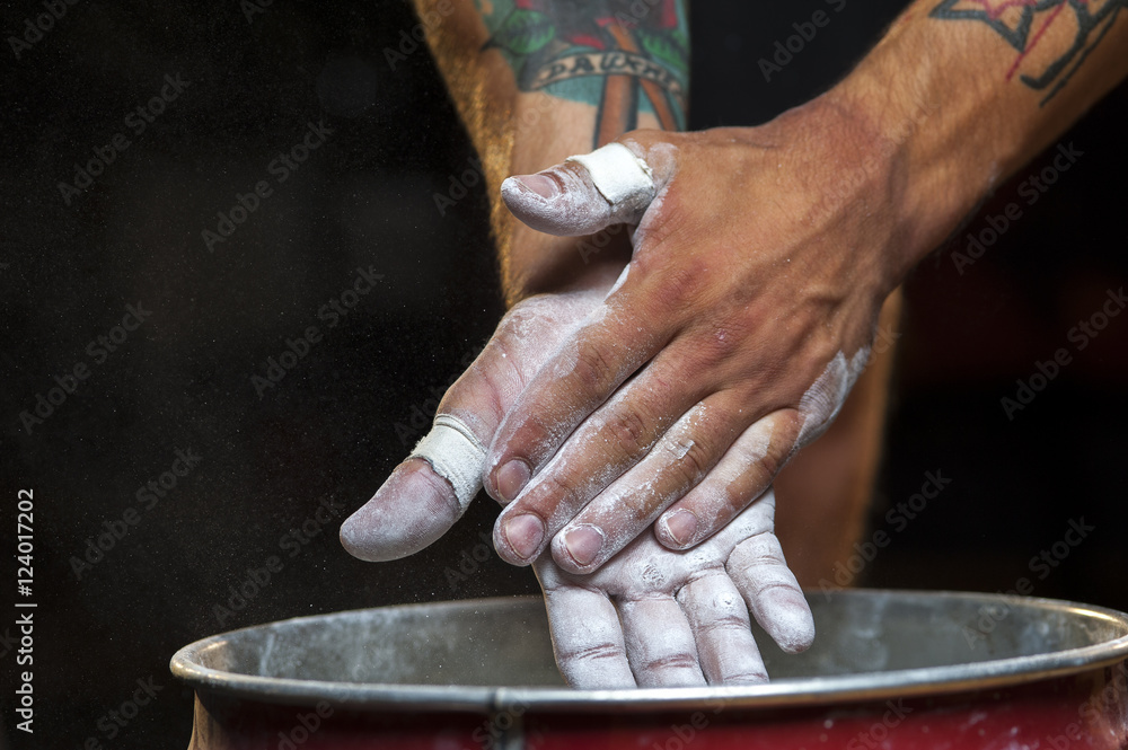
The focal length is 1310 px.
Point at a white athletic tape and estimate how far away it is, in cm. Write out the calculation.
Location: (454, 456)
Opposite edges: (434, 418), (473, 499)
Apparent size = √((473 - 434)² + (499 - 418)²) = 90 px
Physical size ≈ 2.9 cm
Depth = focal length × physical size / apparent size = 1310 × 2.9 / 90 = 42.2 cm
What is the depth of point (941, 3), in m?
0.54
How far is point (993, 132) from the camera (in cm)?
53.3
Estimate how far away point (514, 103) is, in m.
0.63
